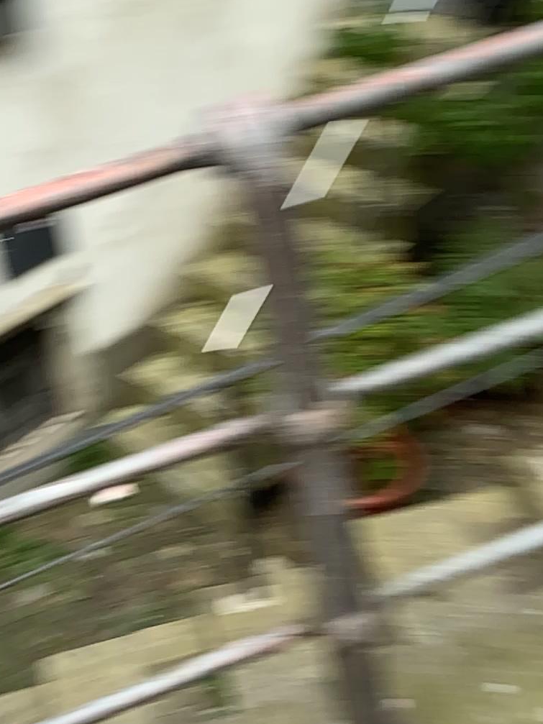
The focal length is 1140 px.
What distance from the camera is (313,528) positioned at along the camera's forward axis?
1291 mm

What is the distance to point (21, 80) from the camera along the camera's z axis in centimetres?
479

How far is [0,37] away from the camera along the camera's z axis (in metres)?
4.62

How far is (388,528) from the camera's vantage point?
12.2 ft
